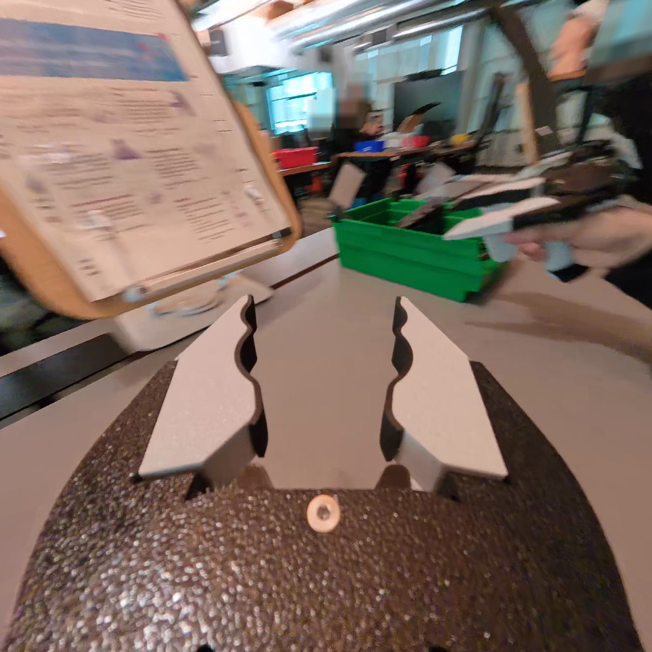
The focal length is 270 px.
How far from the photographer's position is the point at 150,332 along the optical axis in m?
0.417

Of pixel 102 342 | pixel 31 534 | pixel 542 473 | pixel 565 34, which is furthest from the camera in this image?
pixel 565 34

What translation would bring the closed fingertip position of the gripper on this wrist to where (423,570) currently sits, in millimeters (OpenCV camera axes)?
(15, 53, -109)

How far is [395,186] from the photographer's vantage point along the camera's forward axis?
4.820m

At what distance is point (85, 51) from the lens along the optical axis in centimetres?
29.9

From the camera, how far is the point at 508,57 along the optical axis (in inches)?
196.36

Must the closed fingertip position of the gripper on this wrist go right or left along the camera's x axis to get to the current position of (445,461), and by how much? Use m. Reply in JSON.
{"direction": "right", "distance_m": 0.027}

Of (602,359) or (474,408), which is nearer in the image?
(474,408)

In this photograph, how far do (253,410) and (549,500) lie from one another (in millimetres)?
69

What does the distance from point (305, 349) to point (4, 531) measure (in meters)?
0.297

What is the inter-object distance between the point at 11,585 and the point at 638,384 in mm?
555

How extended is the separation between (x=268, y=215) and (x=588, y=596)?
45.6 centimetres

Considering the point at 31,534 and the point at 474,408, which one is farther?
the point at 31,534

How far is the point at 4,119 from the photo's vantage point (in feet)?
0.839

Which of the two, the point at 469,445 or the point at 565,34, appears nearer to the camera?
the point at 469,445

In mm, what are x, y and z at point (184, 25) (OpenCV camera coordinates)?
(-194, -412, 375)

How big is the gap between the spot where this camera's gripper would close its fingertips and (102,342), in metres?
0.425

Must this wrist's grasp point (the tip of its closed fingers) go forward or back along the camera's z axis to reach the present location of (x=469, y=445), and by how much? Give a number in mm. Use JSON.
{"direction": "back", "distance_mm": 87}

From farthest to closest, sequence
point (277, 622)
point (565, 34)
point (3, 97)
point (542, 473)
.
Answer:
point (565, 34)
point (3, 97)
point (542, 473)
point (277, 622)

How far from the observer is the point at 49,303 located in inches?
10.52

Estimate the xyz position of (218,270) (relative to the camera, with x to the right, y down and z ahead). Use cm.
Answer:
(-14.0, -7.3, 35.6)

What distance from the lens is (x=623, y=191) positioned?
9.65 inches

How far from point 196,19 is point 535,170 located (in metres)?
6.283

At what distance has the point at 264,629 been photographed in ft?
0.125

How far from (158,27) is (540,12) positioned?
23.898ft

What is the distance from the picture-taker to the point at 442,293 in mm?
452

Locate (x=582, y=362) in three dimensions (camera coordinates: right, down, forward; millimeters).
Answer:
(295, 42, 314)
